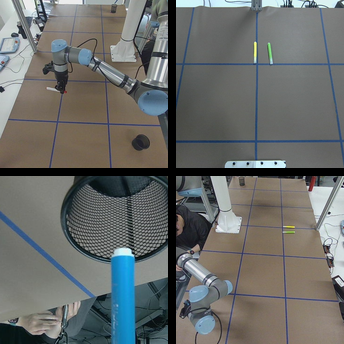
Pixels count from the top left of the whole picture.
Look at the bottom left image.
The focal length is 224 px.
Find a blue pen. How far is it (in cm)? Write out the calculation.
Position in the image: (123, 321)
Endpoints: (111, 323), (134, 323)
Size in the image = 134 - 111 = 23 px
Physical size ≈ 1.4 cm
Depth = focal length · physical size / size in the image = 224 · 1.4 / 23 = 13.6 cm
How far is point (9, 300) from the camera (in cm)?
46.4
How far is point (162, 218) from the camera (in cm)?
19.7
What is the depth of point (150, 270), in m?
0.372
